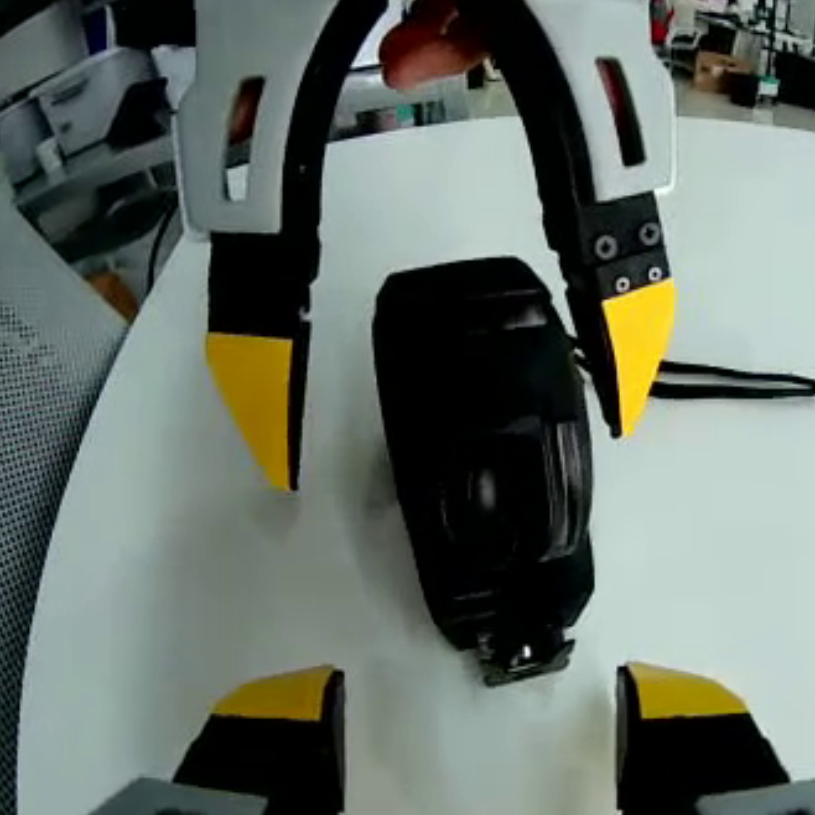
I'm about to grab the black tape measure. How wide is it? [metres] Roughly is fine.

0.04m

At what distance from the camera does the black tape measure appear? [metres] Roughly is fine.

0.10m

